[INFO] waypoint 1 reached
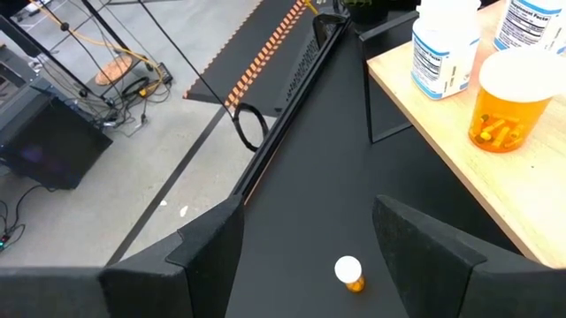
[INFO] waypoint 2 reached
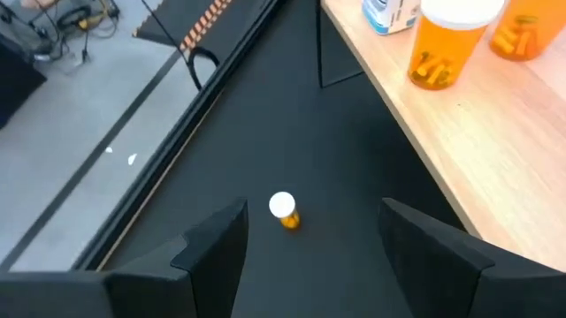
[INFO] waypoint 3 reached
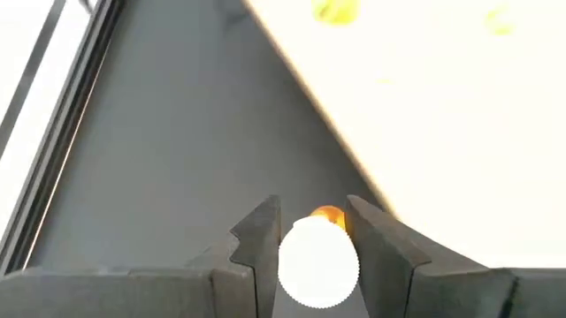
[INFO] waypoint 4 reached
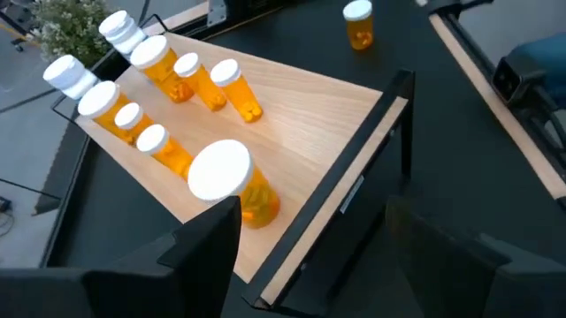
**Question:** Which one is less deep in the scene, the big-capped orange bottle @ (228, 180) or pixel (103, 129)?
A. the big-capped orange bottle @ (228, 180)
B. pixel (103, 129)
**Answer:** A

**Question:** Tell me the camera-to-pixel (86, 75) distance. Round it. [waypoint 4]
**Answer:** 0.3 m

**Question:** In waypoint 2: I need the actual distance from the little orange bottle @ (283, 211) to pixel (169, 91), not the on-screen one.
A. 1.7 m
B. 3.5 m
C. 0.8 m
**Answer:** A

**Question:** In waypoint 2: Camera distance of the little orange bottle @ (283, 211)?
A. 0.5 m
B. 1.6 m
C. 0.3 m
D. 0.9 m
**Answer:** C

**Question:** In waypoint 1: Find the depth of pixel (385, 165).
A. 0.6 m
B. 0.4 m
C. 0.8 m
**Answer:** B

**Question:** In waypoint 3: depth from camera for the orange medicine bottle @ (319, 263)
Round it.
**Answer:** 0.1 m

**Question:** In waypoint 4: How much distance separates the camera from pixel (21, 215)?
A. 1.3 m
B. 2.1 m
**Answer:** B

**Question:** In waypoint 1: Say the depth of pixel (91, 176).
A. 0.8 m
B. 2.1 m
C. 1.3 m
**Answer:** B

